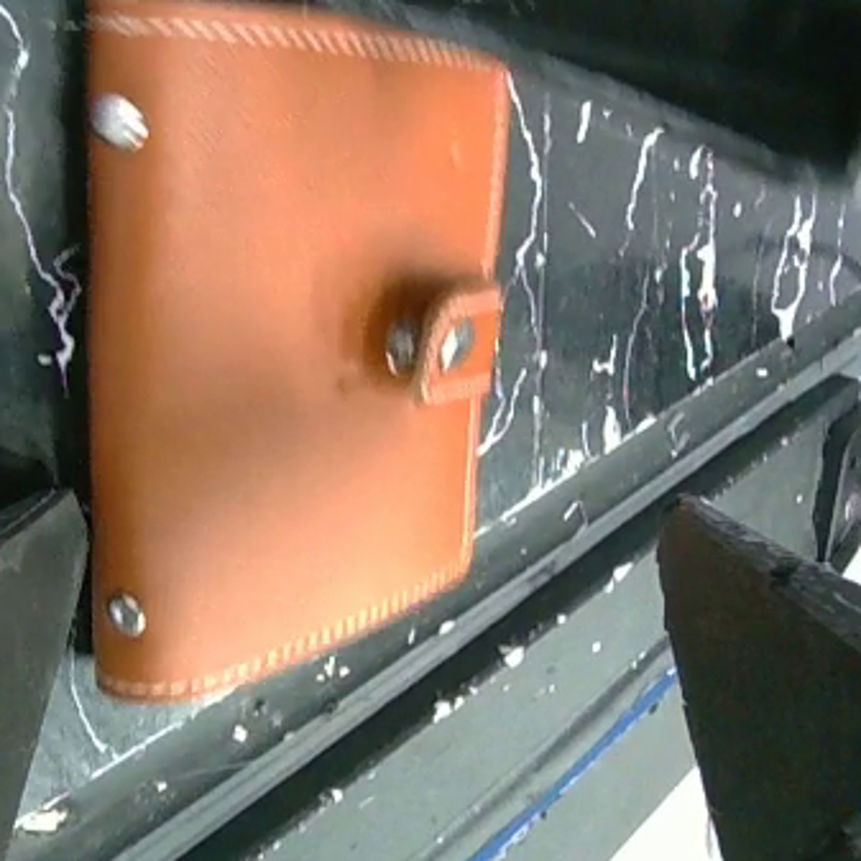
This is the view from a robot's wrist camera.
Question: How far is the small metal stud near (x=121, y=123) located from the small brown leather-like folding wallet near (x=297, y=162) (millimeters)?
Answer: 27 millimeters.

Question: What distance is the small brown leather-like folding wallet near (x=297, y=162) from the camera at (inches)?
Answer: 5.8 inches.

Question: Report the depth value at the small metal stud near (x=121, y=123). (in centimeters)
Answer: 13.0 centimeters.

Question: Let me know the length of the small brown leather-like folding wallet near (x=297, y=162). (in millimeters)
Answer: 106 millimeters.

